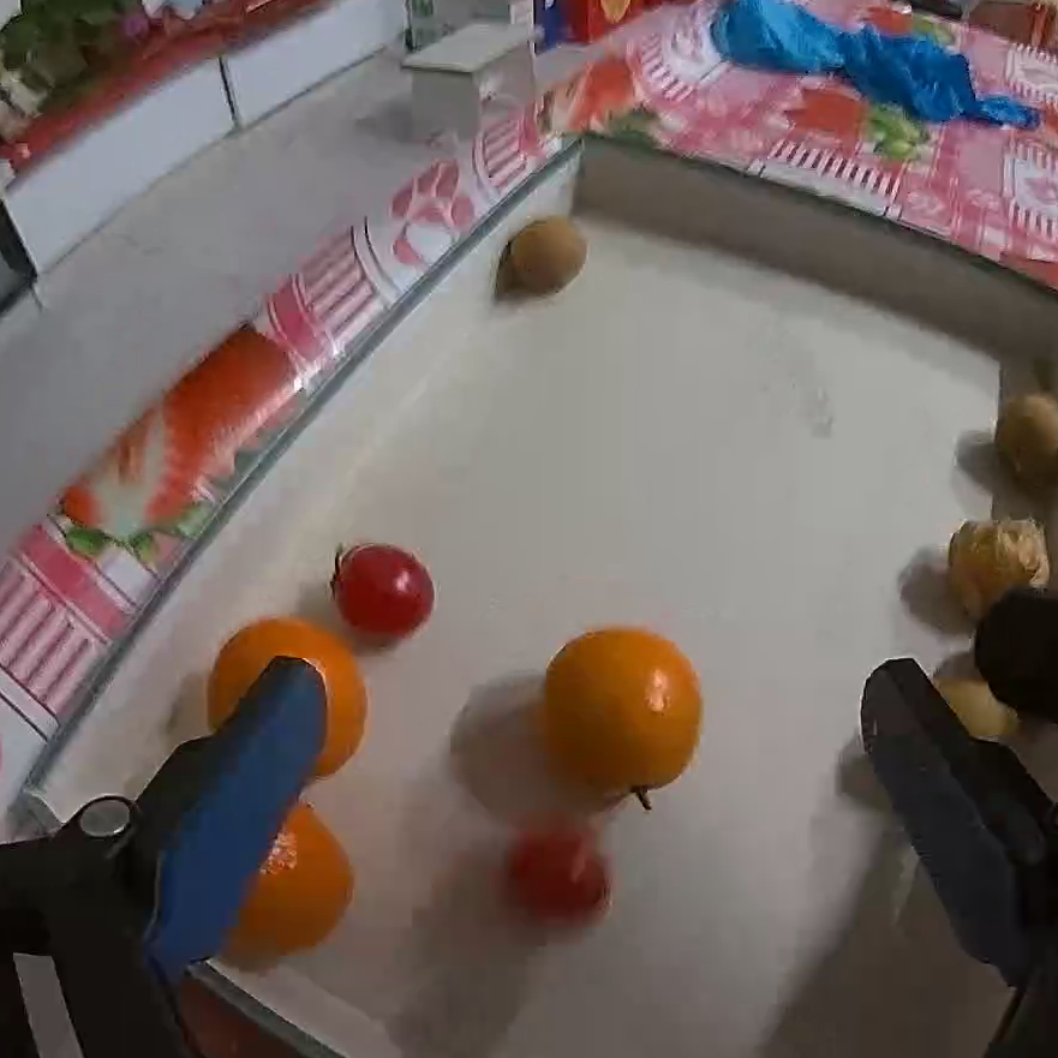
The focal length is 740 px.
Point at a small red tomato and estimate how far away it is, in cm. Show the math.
Location: (381, 585)
Opposite edges: (332, 592), (434, 592)
Size in pixels = 434 − 332 = 102 px
Actual size ≈ 2.5 cm
Depth = focal length × actual size ÷ size in pixels = 740 × 2.5 ÷ 102 = 18.1 cm
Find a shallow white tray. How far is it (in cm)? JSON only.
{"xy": [721, 444], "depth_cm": 22.1}
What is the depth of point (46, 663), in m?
0.155
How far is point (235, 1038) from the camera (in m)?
0.112
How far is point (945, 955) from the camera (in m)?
0.130
